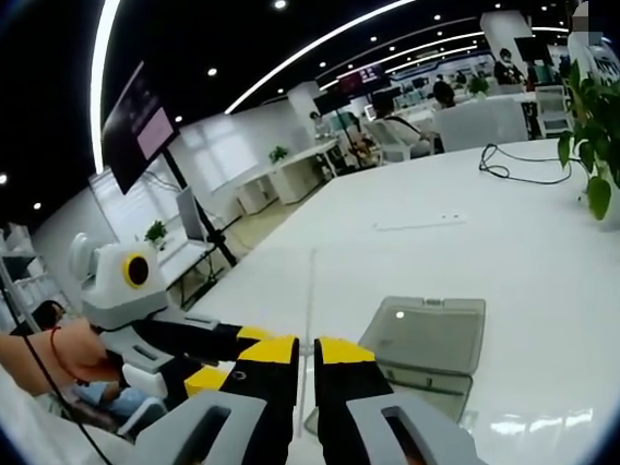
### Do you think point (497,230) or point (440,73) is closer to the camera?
point (497,230)

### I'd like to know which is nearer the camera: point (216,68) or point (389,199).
point (389,199)

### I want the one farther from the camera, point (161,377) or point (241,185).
point (241,185)

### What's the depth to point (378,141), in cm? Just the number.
206

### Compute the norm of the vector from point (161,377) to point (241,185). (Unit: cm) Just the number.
485

